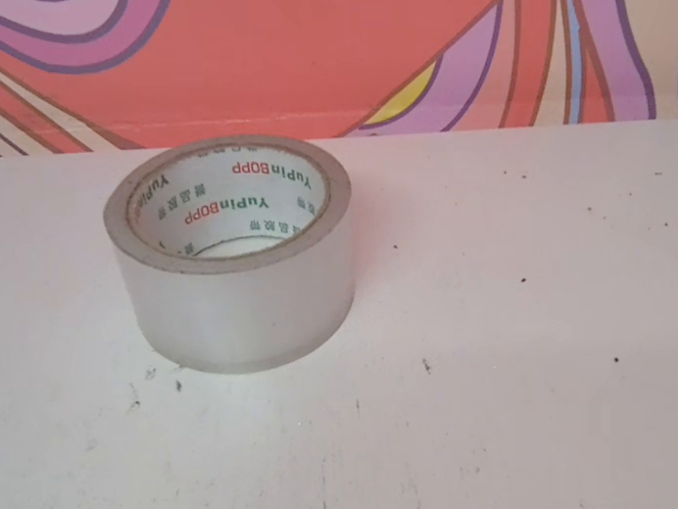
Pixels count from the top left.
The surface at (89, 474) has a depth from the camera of 0.223 m.
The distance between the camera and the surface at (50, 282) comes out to 0.312 m.
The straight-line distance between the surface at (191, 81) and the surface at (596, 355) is 0.281 m.
